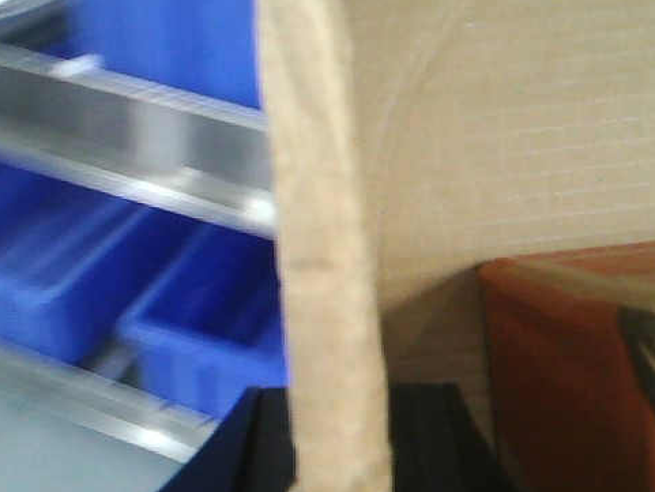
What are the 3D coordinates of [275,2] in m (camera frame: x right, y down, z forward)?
(-0.005, -0.024, 0.066)

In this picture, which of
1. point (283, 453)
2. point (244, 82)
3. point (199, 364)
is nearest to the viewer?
point (283, 453)

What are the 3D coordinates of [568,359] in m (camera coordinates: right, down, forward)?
(0.045, 0.021, 0.125)

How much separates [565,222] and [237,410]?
0.563 ft

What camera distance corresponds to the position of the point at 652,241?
23.6 cm

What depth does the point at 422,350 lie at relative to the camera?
0.23 m

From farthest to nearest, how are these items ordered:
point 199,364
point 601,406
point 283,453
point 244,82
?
1. point 199,364
2. point 244,82
3. point 601,406
4. point 283,453

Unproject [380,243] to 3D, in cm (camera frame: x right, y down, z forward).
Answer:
(1.8, -0.1, 23.0)

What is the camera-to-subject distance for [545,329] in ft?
0.44

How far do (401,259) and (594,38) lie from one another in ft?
0.35

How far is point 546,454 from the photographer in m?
0.15

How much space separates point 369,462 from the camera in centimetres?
7.0

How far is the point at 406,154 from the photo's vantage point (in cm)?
23.2

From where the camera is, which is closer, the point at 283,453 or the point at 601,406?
the point at 283,453

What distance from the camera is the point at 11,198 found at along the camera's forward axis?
1151 millimetres

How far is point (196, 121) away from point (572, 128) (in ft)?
1.27

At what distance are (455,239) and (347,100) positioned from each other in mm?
169

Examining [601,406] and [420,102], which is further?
[420,102]

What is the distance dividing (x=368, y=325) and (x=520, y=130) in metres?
0.19

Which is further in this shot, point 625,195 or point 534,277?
point 625,195

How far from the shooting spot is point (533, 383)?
15.4cm

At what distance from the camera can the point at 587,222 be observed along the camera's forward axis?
0.785ft
